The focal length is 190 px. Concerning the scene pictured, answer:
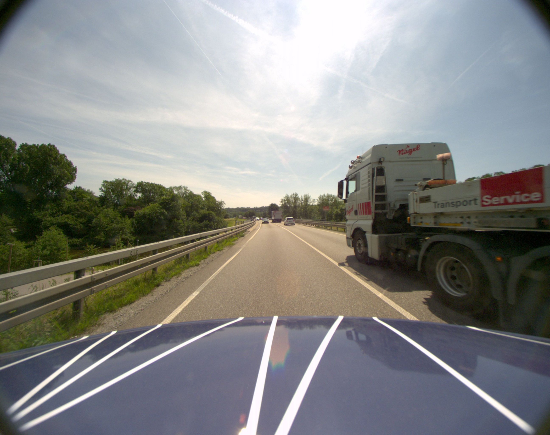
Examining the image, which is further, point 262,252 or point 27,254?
point 27,254

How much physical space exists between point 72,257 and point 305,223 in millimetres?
39282

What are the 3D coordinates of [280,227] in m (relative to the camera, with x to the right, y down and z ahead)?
(0.64, 1.23, 30.22)

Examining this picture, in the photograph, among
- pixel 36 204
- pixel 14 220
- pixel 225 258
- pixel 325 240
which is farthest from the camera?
pixel 36 204

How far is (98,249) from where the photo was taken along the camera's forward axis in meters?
16.7

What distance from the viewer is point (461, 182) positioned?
3994 mm

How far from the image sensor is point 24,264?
28.5m

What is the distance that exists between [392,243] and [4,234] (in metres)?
94.4

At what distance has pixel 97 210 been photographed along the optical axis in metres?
71.4

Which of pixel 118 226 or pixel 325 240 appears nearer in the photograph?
pixel 325 240

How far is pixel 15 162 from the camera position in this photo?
6128 centimetres

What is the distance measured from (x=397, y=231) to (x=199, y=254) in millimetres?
7737

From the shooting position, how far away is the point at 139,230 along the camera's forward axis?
258 feet

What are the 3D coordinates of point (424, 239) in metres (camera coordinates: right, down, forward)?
(3.05, 0.41, 3.97)

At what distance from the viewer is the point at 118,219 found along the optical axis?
247 feet

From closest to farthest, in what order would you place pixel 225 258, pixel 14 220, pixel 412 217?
pixel 412 217, pixel 225 258, pixel 14 220

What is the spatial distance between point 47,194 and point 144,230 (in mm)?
31454

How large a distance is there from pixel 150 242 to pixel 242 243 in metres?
79.5

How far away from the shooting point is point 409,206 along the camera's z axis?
12.7ft

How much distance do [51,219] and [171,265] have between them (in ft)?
301

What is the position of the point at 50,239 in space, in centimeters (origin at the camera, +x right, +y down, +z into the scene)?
(-3363, 296, 2875)

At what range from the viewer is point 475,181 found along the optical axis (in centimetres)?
400
